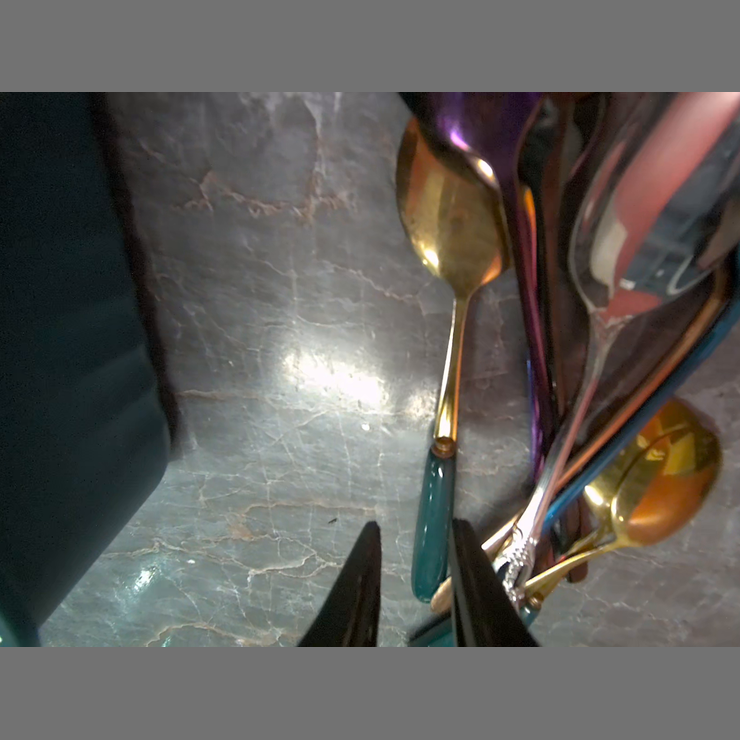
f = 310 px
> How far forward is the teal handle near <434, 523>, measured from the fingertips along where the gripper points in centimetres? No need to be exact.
2
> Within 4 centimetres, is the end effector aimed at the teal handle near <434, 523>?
Yep.
